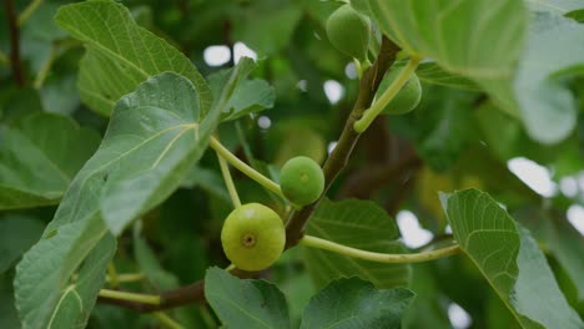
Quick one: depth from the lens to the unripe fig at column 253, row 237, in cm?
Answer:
Around 73.5 cm.
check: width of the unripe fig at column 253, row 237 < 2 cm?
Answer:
No
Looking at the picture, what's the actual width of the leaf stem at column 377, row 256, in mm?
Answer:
I'd estimate 5 mm.
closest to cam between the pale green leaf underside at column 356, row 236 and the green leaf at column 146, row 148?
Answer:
The green leaf, I think.
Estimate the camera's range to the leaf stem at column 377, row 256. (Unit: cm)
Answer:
Estimated at 82.4 cm.
